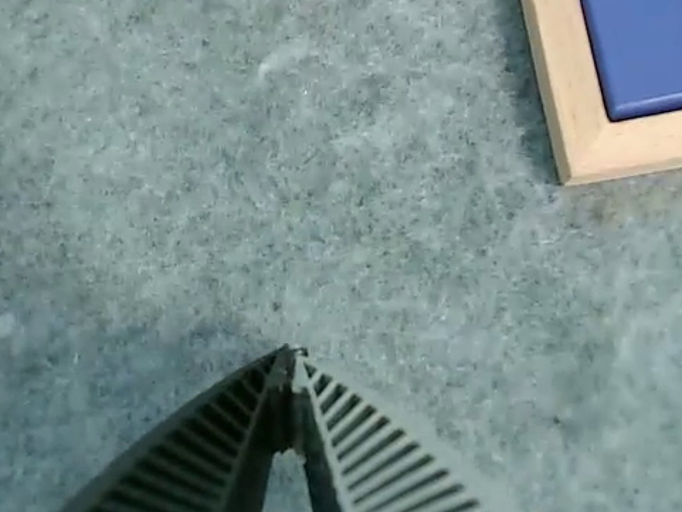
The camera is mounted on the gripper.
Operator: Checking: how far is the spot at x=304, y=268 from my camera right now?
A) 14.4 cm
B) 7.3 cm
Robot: A
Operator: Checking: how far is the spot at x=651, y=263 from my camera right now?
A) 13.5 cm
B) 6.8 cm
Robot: A
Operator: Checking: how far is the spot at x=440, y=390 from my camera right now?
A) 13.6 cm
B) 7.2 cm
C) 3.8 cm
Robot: A
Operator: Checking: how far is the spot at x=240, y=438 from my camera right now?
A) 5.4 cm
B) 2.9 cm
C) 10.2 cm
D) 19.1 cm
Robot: C
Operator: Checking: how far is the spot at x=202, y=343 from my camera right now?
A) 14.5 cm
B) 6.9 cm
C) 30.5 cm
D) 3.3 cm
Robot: A
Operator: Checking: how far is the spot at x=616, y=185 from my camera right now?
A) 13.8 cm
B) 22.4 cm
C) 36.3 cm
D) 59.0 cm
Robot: A
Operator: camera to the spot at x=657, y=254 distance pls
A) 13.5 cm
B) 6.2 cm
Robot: A
